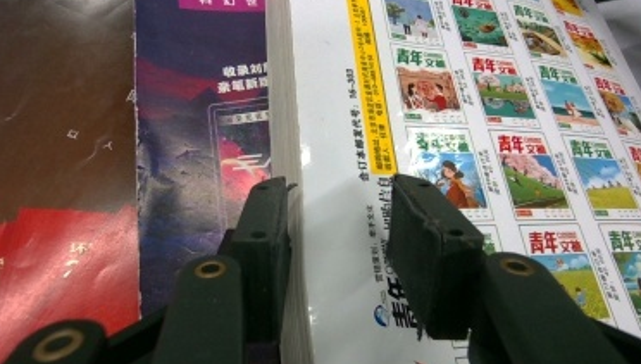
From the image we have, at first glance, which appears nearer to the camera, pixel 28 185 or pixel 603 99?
pixel 28 185

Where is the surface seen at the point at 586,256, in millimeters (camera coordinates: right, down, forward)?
(84, 23, 120)

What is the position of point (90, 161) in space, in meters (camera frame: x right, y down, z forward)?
(-0.079, -0.007, 0.126)

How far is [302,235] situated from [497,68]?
0.374 ft

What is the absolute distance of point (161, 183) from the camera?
0.373 feet

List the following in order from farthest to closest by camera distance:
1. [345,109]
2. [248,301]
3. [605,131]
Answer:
[605,131]
[345,109]
[248,301]

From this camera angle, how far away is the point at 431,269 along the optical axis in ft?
0.236

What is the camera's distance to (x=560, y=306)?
5.9 cm

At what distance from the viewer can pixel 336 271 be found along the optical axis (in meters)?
0.088

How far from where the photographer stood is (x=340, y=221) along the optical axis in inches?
3.62

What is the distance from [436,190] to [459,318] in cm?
2.7

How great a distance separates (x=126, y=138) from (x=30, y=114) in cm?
3.3

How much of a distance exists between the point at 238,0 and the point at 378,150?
0.307 ft

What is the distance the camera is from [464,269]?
7.0 cm

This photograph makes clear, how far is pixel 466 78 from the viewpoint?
0.459 feet

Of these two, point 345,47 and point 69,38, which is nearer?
point 345,47

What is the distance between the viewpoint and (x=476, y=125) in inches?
5.11

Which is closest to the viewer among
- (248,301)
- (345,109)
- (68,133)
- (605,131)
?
(248,301)

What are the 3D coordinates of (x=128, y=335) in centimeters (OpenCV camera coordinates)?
(-3.2, 2.5, 6.1)

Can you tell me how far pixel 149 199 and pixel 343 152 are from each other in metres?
0.061

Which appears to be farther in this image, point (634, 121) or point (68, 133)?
point (634, 121)

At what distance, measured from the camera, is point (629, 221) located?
0.137 m

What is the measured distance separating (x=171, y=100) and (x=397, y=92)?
7.4cm
